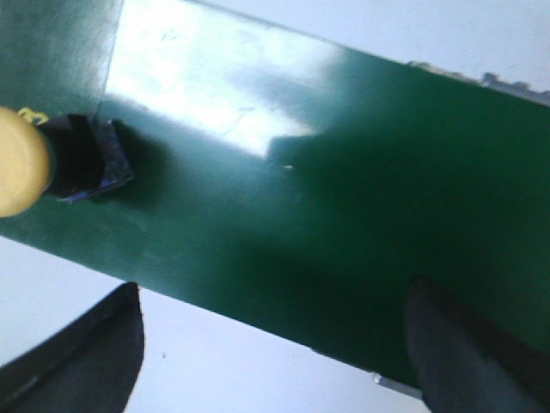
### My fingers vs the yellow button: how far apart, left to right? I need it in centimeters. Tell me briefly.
For the yellow button: 8.4cm to the left.

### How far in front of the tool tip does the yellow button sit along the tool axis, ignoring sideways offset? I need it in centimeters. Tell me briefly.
About 3.6cm along the axis.

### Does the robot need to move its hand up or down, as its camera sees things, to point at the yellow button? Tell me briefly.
In the picture, up.

